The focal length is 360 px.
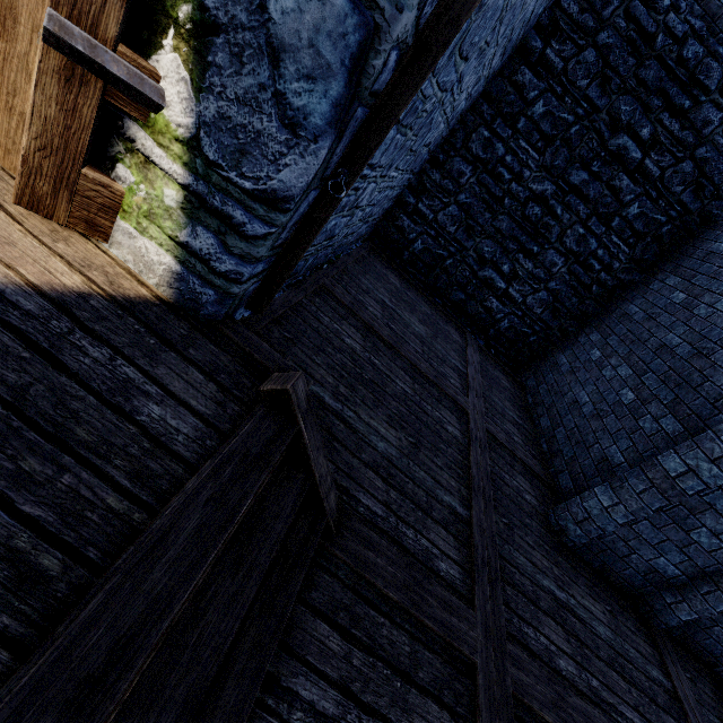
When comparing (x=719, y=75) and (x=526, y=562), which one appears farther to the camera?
(x=719, y=75)

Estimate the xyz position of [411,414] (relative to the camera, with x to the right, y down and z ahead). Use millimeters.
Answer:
(562, 587, 4039)

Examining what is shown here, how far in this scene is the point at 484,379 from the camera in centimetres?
653

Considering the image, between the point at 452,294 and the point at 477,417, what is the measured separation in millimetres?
3748

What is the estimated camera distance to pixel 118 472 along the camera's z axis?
1322 millimetres

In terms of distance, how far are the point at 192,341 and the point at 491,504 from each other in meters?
3.39

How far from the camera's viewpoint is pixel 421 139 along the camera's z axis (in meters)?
4.79

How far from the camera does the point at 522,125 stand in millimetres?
6492

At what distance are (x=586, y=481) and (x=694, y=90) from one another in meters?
6.63

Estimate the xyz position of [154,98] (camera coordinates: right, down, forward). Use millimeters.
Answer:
(-907, -1149, 1582)

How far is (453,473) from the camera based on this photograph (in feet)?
12.4

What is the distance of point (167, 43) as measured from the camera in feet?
4.91

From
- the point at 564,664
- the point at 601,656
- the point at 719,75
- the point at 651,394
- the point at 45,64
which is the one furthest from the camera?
the point at 719,75

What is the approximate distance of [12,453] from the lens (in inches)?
45.9

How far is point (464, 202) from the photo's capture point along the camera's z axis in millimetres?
7102

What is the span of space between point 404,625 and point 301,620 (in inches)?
29.8

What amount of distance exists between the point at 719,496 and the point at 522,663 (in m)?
2.78

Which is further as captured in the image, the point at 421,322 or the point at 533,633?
the point at 421,322

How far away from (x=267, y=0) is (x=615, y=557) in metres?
5.83

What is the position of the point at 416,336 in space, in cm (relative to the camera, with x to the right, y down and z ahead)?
(87, -40, 572)

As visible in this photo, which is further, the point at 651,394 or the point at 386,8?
the point at 651,394

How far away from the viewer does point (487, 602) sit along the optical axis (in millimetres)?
2818

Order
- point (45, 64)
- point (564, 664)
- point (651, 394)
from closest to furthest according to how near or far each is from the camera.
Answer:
point (45, 64) < point (564, 664) < point (651, 394)
